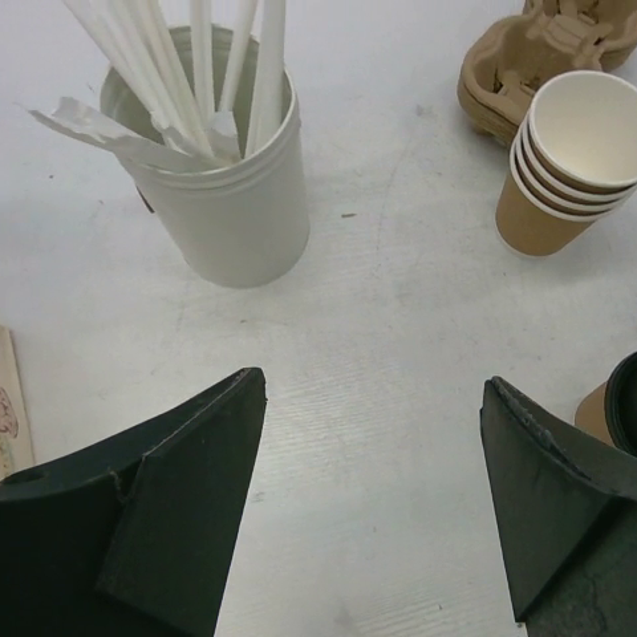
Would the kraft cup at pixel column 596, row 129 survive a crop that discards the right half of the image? No
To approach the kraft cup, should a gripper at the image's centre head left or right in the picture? Right
